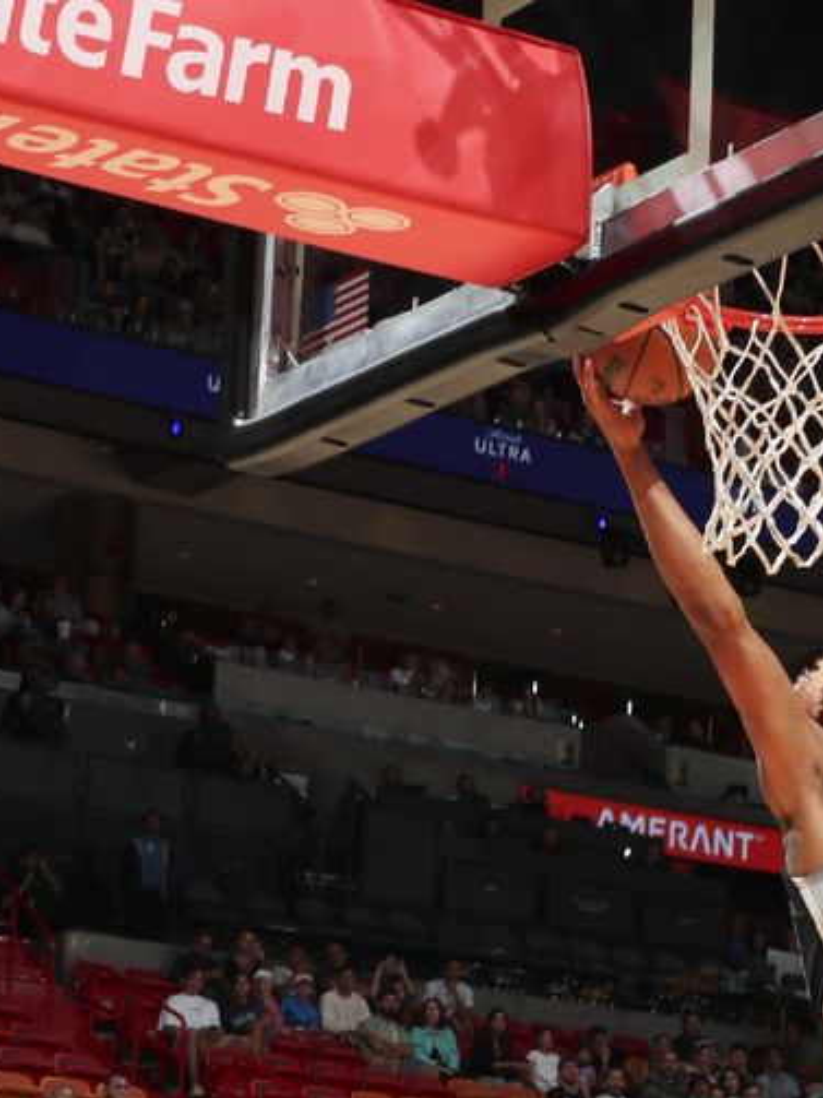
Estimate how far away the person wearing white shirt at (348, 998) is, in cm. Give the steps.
Edge pixels: (345, 969), (344, 1037)
Real span: about 38.4 cm
Apparent span = sqrt((345 - 344)^2 + (1037 - 969)^2) = 68 px
Focal length: about 2730 px
Depth = focal length * real span / apparent span = 2730 * 38.4 / 68 = 1541.6 cm
